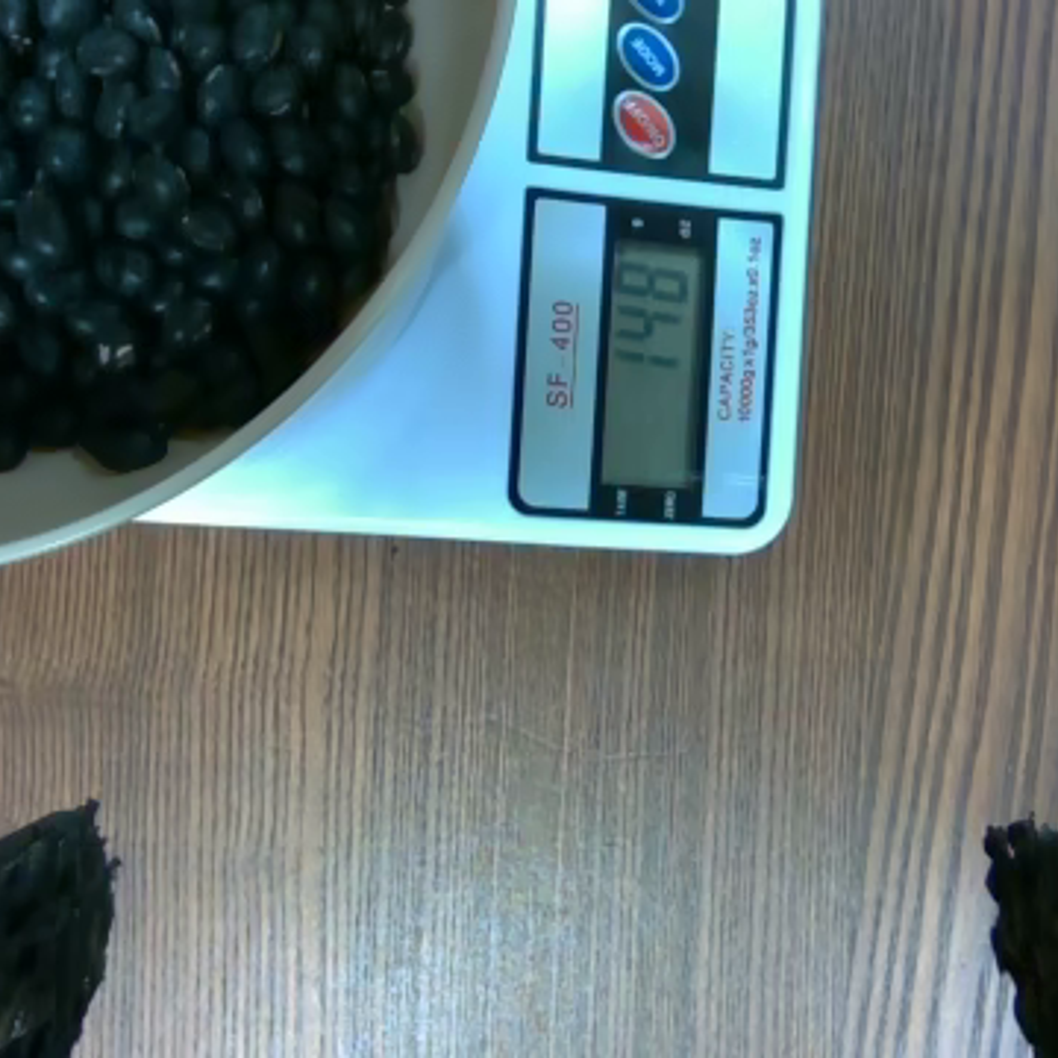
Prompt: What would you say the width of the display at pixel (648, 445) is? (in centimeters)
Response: about 1.9cm

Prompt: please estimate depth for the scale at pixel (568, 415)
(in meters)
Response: about 0.199m

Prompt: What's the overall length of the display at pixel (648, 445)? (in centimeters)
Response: about 5.1cm

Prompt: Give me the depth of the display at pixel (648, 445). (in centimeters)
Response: about 20.2cm

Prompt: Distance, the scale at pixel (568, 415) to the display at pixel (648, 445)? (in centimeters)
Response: about 1.8cm

